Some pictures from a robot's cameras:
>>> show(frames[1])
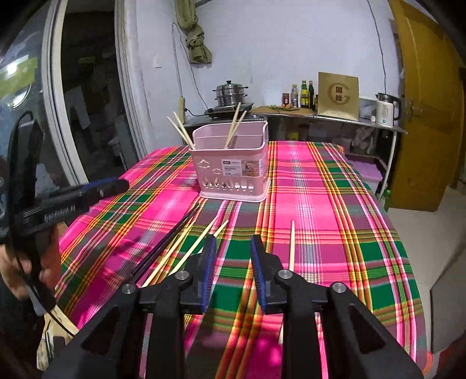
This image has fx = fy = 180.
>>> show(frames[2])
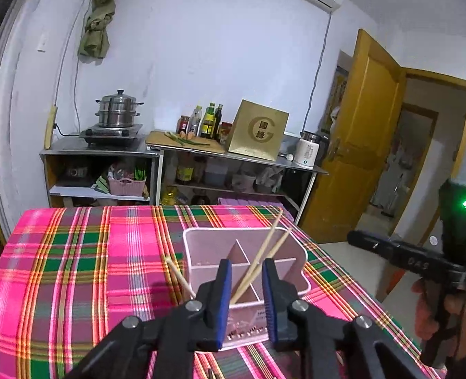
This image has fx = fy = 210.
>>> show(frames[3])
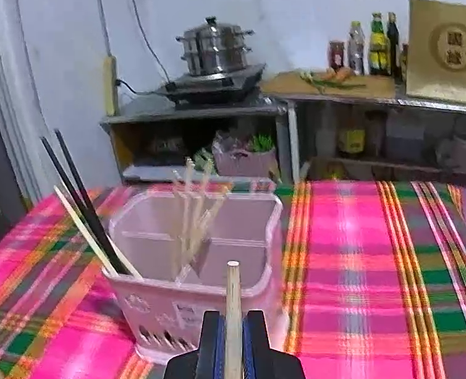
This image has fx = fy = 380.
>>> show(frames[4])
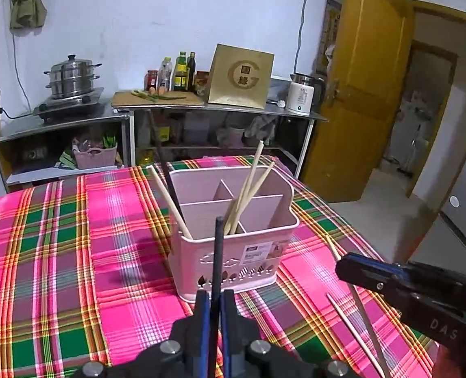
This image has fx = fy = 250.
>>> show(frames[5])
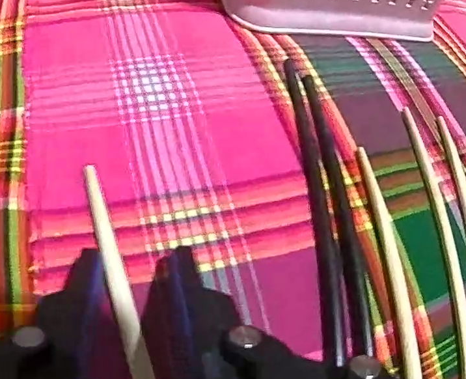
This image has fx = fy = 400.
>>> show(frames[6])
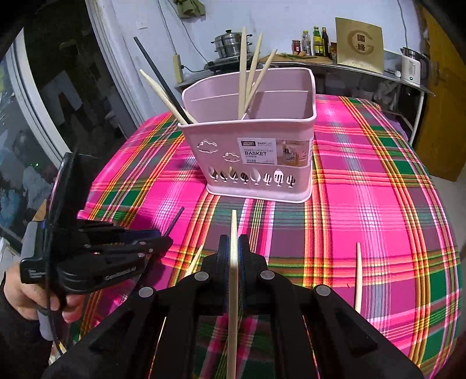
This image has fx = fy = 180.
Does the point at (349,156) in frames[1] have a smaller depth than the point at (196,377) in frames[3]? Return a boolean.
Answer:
False
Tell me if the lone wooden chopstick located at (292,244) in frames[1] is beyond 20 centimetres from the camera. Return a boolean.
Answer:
True
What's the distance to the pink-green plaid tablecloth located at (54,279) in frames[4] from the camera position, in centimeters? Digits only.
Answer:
27.3
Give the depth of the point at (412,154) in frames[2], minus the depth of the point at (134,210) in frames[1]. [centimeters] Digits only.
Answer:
235.1
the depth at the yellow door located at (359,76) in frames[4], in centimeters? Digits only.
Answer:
142.4
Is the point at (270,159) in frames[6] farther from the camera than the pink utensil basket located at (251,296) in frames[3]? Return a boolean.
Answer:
False
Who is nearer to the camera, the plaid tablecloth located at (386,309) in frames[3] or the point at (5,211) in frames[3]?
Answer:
plaid tablecloth located at (386,309) in frames[3]
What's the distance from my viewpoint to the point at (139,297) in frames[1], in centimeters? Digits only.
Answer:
6.0
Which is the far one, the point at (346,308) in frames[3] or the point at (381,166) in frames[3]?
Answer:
point at (381,166) in frames[3]
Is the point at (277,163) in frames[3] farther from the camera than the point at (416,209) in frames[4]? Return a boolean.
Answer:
False
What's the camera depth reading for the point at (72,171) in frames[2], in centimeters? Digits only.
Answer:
100.5
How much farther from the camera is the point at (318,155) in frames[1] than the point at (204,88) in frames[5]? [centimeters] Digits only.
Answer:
34.1
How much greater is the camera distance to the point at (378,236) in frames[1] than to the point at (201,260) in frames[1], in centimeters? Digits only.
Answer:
12.9
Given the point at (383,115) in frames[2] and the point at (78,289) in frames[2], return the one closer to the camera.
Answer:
point at (78,289) in frames[2]
